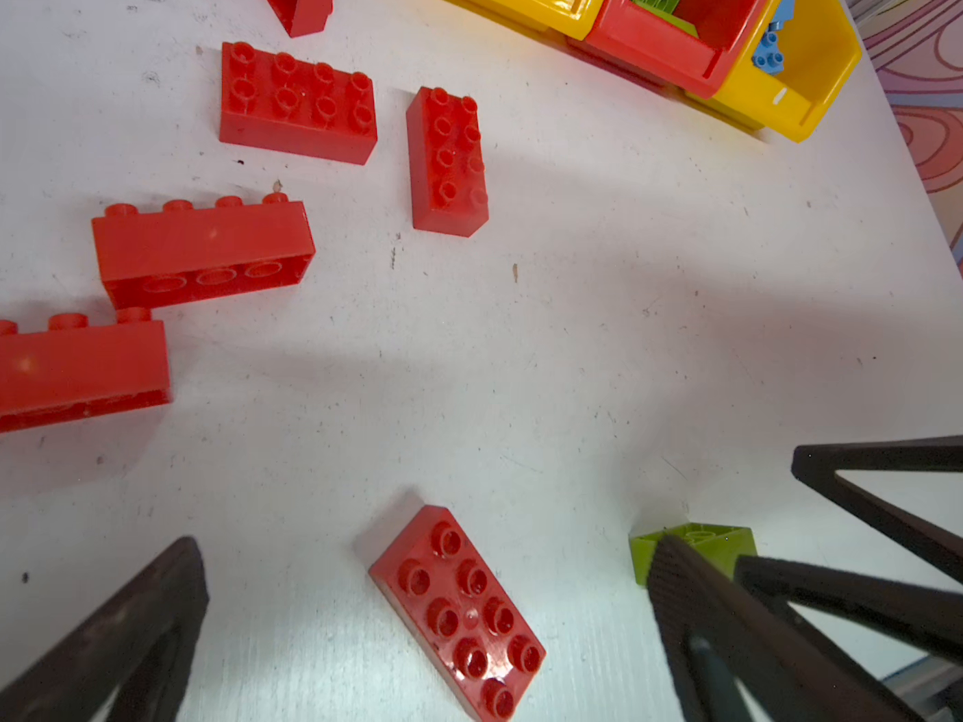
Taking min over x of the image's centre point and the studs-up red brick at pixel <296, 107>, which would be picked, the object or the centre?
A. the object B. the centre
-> A
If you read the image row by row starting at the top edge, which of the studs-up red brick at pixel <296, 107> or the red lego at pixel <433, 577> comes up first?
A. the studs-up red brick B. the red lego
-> A
